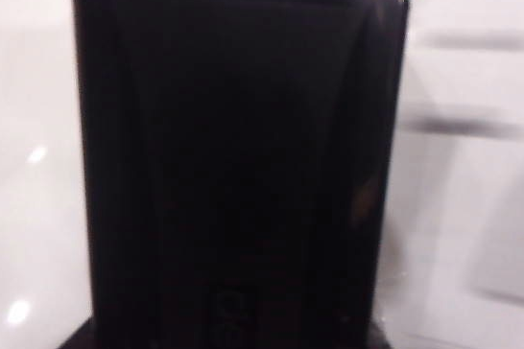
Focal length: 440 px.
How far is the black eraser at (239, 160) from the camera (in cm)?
7.5
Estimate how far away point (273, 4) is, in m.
0.069
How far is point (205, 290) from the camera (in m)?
0.082
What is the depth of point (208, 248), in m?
0.080
